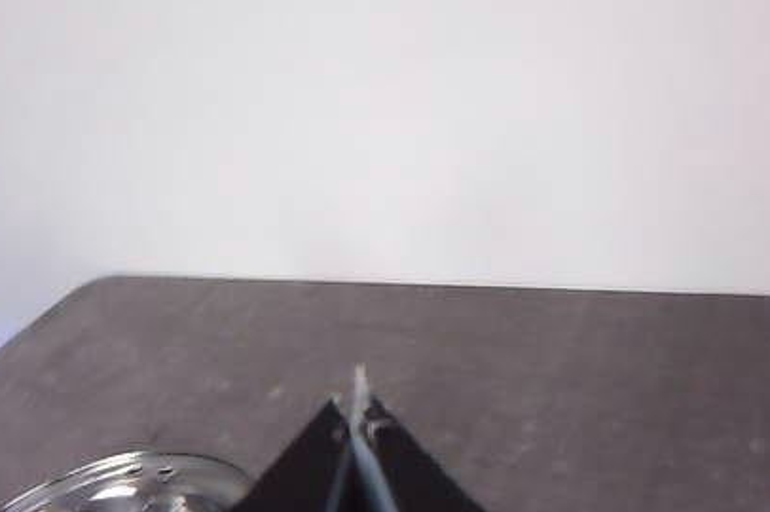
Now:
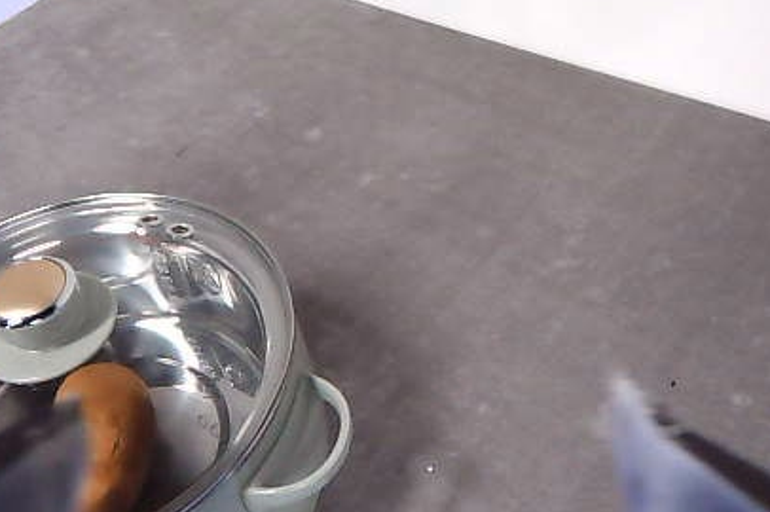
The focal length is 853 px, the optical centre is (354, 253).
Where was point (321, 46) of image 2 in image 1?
[268, 321]
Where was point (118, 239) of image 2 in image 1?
[110, 506]
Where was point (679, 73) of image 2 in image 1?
[579, 271]
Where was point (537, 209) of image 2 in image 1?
[490, 408]
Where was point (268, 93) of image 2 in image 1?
[227, 370]
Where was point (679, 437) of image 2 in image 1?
on the gripper
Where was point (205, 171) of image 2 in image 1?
[180, 449]
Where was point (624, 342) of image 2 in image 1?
[599, 503]
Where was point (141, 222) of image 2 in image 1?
[128, 480]
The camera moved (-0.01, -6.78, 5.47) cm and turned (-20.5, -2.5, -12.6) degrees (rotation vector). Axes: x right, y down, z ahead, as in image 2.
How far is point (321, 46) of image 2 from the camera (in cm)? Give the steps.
In image 1: (268, 321)
Lens distortion: small
Corrected for the turn = (268, 321) rotated by (20.5, 2.5, 12.6) degrees = (324, -5)
Disparity in y = -5 - 46 = -51 px
Pixels from centre = -5 - 253 = -258 px
Depth = (focal length * move down - pixels from centre * move ahead) / disparity = (853 * (-6.78) - (-258) * 5.47) / (-51) = (-5783.34 - (-1411.26)) / (-51) = -4372.08 / (-51) = 85.7 cm
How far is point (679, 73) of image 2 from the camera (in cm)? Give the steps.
In image 1: (579, 271)
Lens distortion: small
Corrected for the turn = (579, 271) rotated by (20.5, 2.5, 12.6) degrees = (656, 13)
Disparity in y = 13 - 73 = -60 px
Pixels from centre = 13 - 253 = -240 px
Depth = (focal length * move down - pixels from centre * move ahead) / disparity = (853 * (-6.78) - (-240) * 5.47) / (-60) = (-5783.34 - (-1312.8)) / (-60) = -4470.54 / (-60) = 74.5 cm
